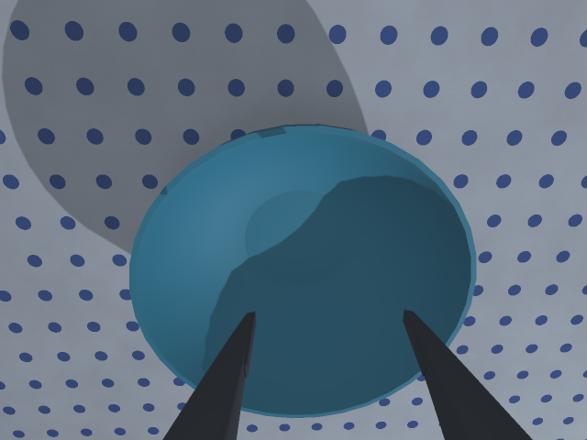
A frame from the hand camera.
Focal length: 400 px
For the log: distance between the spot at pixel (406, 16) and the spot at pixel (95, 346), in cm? 32.3 cm
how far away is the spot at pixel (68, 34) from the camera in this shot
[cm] 22.2 cm
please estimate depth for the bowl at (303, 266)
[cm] 28.6 cm
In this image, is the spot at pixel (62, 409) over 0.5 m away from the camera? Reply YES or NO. NO
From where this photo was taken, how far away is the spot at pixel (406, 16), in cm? 22.5 cm
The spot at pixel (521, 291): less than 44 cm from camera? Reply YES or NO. YES
